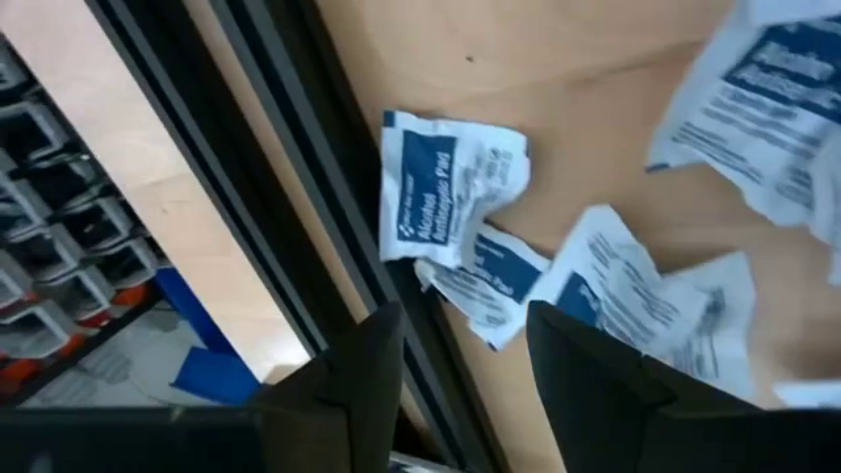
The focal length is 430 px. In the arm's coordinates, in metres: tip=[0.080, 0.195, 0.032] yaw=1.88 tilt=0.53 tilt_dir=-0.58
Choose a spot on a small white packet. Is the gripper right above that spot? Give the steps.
Small white packet: at (456, 166)
Going straight down, the gripper lands at: (506, 230)
Offset right in the image ≈ -0.018 m
Offset up in the image ≈ 0.020 m
Image right, in the arm's axes = (cos(yaw), sin(yaw)) = (cos(1.88), sin(1.88)) = (-0.304, 0.953)
Image up, in the arm's axes = (-sin(yaw), cos(yaw)) = (-0.953, -0.304)
Move = offset right × image right + offset up × image up = -0.018 × (-0.304, 0.953) + 0.020 × (-0.953, -0.304) = (-0.014, -0.023) m
Goal = tip + move = (0.080, 0.195) + (-0.014, -0.023) = (0.066, 0.172) m
Distance to move = √((-0.014)² + (-0.023)²) = 0.027 m
Lined up (within 0.02 m)? 0.027 ≥ 0.02, so no
